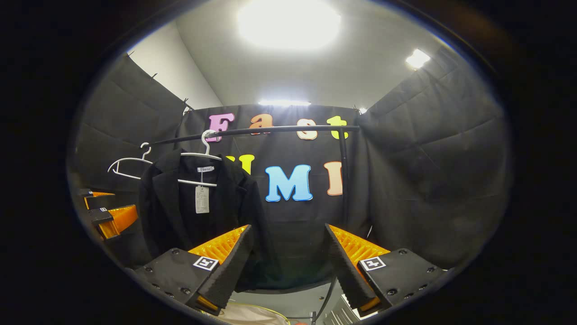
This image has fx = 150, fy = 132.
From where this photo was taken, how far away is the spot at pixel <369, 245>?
0.3 feet

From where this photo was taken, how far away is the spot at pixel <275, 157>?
3.6 feet

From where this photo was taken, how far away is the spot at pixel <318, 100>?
8.1 feet

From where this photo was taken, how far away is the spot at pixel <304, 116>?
4.0 feet

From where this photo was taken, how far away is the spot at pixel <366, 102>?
7.7 feet

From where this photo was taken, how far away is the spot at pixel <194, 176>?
1.2 feet

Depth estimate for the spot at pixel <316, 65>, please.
5.4 feet

